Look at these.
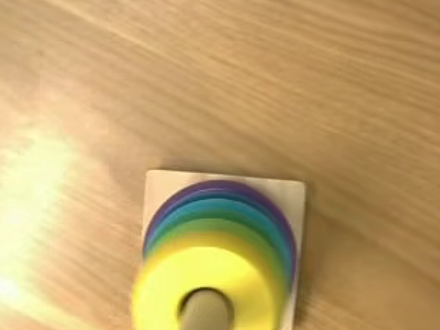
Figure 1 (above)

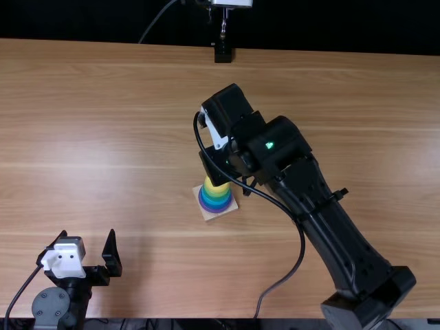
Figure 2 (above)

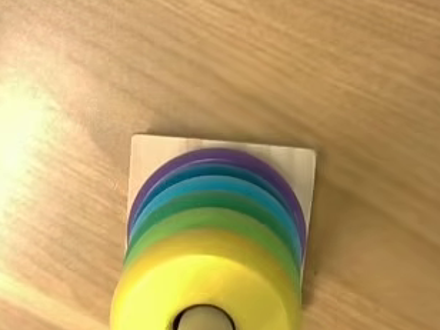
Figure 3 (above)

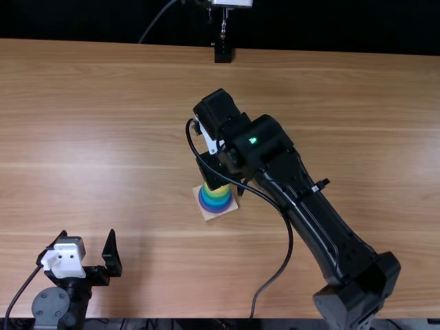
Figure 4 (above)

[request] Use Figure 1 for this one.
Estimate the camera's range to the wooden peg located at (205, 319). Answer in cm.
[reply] 16.4
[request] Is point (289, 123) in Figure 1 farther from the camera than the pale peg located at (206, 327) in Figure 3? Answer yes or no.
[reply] yes
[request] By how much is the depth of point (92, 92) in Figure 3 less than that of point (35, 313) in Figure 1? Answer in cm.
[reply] 4.7
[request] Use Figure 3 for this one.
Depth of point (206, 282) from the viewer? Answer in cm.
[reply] 14.5
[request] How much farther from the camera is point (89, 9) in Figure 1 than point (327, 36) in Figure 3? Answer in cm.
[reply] 4.7
